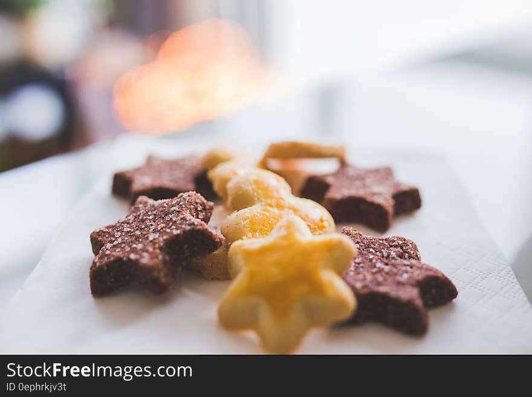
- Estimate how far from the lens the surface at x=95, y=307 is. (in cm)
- 27 cm
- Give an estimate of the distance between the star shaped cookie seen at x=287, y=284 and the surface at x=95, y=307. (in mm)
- 66 mm
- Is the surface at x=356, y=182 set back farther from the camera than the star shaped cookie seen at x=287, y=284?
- yes
